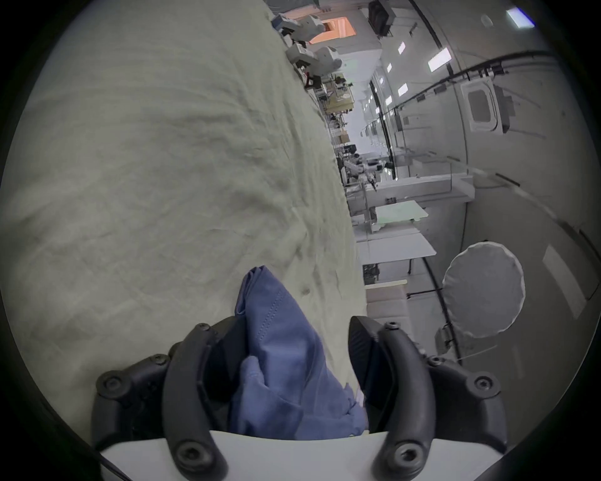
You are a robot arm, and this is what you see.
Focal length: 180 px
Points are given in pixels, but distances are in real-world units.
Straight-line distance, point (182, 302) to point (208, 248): 4.2 centimeters.
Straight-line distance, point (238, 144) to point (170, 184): 9.5 centimeters.
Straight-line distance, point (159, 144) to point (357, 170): 430.7 centimeters.
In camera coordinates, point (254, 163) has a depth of 18.5 centimeters.
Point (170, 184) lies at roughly 8.9 centimeters from the camera.
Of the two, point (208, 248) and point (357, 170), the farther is point (357, 170).
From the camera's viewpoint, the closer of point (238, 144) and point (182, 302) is point (182, 302).
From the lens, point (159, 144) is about 7.8 centimeters away.
